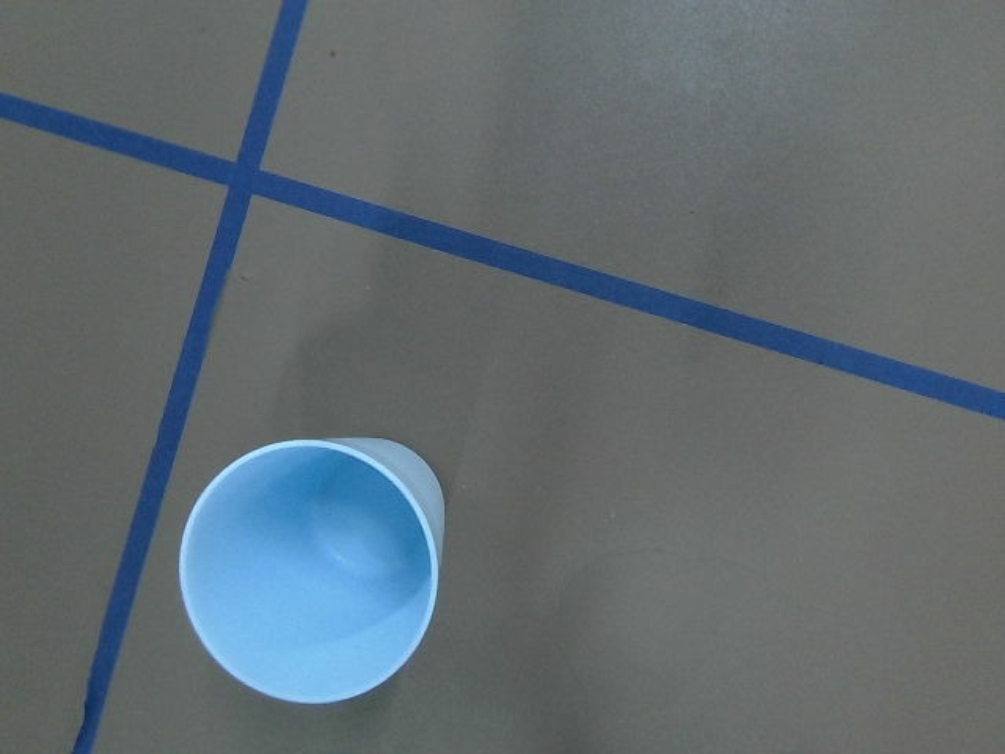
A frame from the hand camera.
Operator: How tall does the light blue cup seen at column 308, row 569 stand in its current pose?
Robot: approximately 79 mm
